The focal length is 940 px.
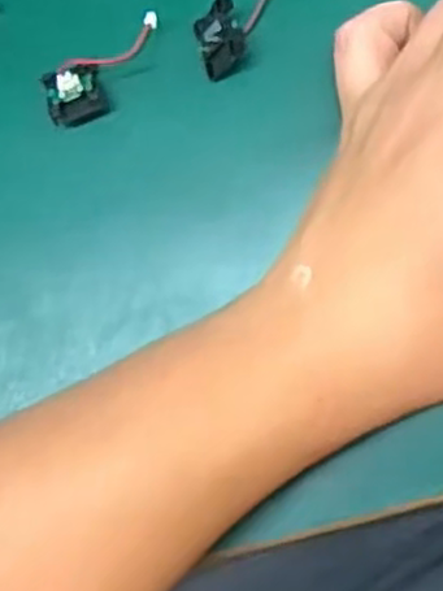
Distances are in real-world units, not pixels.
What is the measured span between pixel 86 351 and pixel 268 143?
0.10 meters

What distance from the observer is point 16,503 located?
27.9 cm

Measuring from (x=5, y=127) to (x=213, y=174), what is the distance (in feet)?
0.27

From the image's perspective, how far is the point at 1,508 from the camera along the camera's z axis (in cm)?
27.9

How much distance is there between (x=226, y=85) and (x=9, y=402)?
0.453 ft

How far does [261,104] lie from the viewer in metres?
0.34

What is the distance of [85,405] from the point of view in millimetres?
292

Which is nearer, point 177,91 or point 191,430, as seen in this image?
point 191,430

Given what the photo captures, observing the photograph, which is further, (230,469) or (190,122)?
(190,122)

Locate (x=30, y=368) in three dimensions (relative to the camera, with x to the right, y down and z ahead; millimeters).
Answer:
(-69, 26, 344)

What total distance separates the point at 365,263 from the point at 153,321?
94 millimetres

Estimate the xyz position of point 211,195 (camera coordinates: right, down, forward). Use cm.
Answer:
(-0.4, -3.6, 34.2)

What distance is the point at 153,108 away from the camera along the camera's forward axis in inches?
13.59

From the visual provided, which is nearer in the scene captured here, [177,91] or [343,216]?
[343,216]

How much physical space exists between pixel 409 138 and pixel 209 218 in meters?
0.10

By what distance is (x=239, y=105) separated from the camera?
340mm

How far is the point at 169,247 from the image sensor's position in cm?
34.0

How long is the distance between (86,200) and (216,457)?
0.402 feet

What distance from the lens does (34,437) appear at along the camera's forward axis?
28.9cm

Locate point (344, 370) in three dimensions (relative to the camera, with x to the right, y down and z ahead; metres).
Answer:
(0.034, 0.021, 0.267)

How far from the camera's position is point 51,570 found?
273 mm
